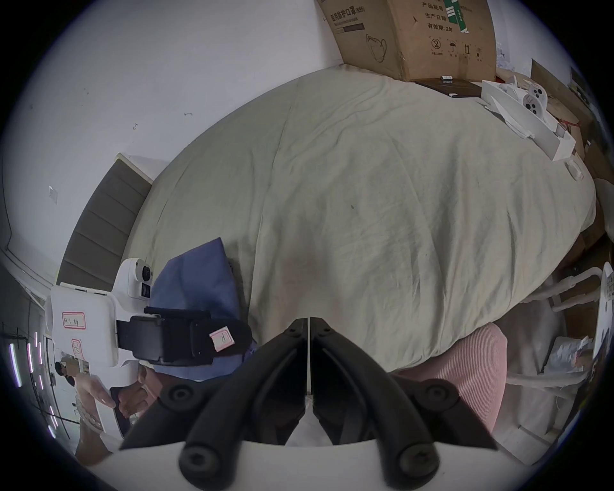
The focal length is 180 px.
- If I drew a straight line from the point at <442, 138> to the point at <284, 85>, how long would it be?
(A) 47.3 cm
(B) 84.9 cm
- B
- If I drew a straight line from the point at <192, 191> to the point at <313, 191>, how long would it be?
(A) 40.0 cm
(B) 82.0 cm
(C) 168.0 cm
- A
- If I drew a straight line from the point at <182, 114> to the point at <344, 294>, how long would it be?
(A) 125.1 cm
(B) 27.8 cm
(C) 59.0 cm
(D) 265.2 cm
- A
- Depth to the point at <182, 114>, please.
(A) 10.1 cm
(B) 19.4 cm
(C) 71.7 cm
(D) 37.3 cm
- C
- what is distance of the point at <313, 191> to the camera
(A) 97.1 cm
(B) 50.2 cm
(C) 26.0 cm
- C
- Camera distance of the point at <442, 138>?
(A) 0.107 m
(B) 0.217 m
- B
